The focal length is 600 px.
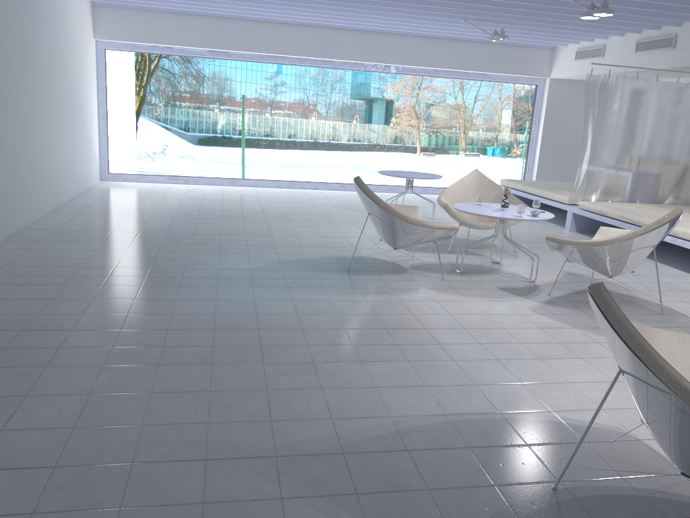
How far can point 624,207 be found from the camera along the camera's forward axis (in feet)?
22.0

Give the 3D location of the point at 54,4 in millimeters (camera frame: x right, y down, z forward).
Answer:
(-3150, -2762, 6488)

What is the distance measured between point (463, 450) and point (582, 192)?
18.7 feet

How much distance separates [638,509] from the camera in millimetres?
2016

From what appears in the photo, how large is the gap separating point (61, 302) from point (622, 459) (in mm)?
3141

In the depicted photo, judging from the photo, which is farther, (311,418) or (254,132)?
(254,132)

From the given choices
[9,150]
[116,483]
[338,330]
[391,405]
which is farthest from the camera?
[9,150]

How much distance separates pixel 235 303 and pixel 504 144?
917cm

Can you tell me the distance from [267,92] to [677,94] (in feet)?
21.3

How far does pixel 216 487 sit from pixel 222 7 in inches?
287

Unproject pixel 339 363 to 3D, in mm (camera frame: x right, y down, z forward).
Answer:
(-29, 530, 3022)

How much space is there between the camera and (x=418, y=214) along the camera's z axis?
5.27 metres

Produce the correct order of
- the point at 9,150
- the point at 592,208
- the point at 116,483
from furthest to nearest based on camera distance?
the point at 592,208 > the point at 9,150 > the point at 116,483

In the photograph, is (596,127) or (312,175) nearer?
(596,127)

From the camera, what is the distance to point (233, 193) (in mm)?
8636

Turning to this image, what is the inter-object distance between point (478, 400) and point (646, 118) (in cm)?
580

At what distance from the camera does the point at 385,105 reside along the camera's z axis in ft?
36.5

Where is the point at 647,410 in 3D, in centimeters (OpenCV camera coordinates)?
(96, 48, 189)

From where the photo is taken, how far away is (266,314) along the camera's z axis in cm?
367

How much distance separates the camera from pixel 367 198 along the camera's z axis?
4.61 meters

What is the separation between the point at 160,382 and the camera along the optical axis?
106 inches

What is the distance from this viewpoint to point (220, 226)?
6.23 meters
